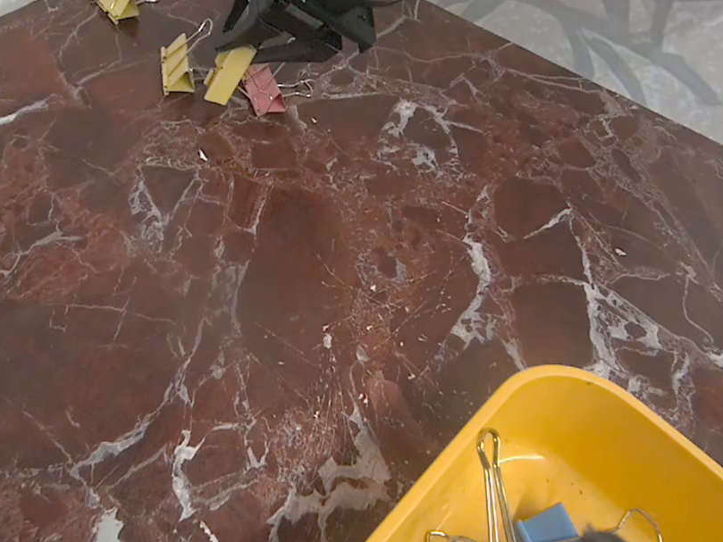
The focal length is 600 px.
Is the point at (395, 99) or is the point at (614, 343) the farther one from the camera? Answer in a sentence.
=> Comparing the point at (614, 343) and the point at (395, 99), the more distant object is the point at (395, 99).
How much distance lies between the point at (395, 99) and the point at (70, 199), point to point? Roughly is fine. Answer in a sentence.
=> A string stretched from the point at (395, 99) to the point at (70, 199) would measure 0.29 m.
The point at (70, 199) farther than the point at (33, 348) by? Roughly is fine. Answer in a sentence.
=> With the point at (33, 348) set to zero depth, the point at (70, 199) sits at 0.06 m.
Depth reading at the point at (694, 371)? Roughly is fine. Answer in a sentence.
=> Along the camera's viewing axis, the point at (694, 371) is 0.43 m out.
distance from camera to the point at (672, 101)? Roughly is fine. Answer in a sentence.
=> From where the picture was taken, the point at (672, 101) is about 0.67 m away.
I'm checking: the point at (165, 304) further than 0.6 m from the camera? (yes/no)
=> No.
